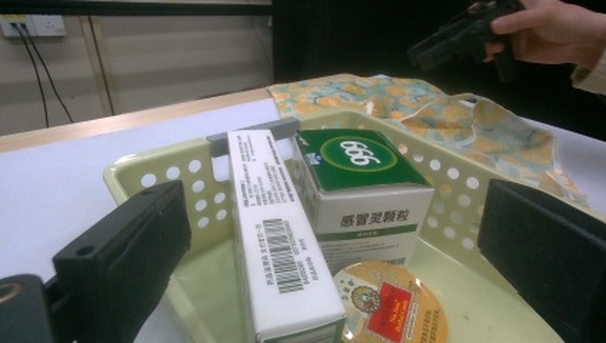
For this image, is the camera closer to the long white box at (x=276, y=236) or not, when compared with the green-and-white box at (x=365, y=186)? yes
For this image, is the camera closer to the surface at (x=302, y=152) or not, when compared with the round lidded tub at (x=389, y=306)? no
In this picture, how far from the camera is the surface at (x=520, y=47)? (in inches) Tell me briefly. The surface at (x=520, y=47) has a depth from the camera of 15.9in.
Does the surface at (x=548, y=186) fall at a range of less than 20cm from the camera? no
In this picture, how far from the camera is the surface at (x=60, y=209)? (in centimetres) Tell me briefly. From the lens, the surface at (x=60, y=209) is about 26.4cm away.
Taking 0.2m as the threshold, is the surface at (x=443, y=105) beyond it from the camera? yes
